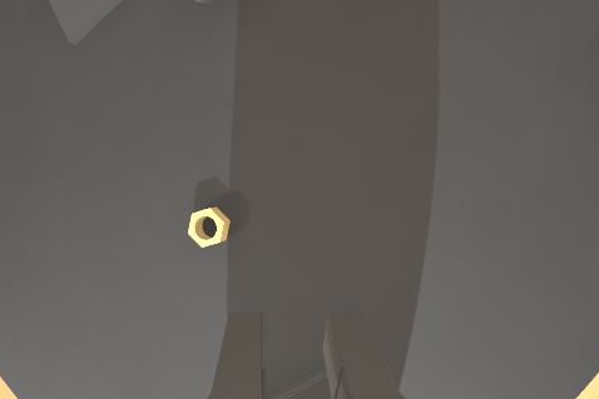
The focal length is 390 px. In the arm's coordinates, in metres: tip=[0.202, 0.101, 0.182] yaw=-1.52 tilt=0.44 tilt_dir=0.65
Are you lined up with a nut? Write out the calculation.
Nut: at (198, 228)
Going straight down, the gripper lands at: (328, 264)
Gap right in the picture ≈ -0.071 m
Gap up in the picture ≈ 0.018 m
Picture right, in the arm's axes = (cos(yaw), sin(yaw)) = (cos(-1.52), sin(-1.52)) = (0.051, -0.999)
Picture up, in the arm's axes = (-sin(yaw), cos(yaw)) = (0.999, 0.051)
Move = gap right * picture right + gap up * picture up = -0.071 * (0.051, -0.999) + 0.018 * (0.999, 0.051) = (0.014, 0.072) m
Goal = tip + move = (0.202, 0.101) + (0.014, 0.072) = (0.216, 0.173) m
Length of the move = sqrt(0.014^2 + 0.072^2) = 0.073 m
Lined up (within 0.02 m)? 0.073 >= 0.02, so no
